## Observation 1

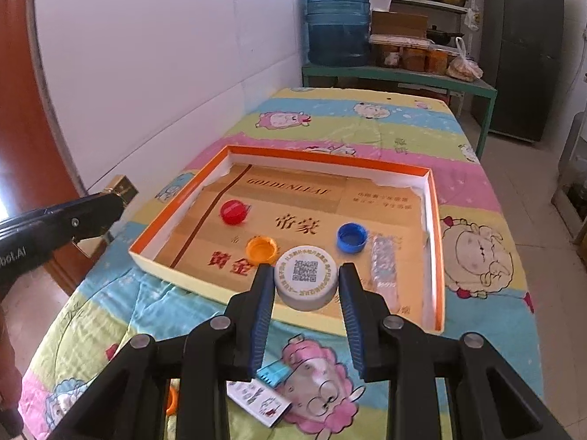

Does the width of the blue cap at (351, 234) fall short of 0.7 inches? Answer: Nope.
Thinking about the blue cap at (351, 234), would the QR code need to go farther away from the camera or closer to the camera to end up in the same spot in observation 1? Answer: Farther.
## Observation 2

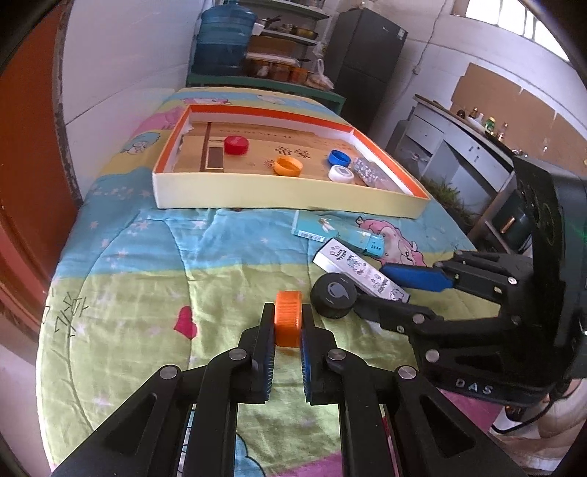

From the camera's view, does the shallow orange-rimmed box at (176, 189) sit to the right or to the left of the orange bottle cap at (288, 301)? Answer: Left.
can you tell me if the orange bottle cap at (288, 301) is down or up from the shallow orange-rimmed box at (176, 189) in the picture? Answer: Down.
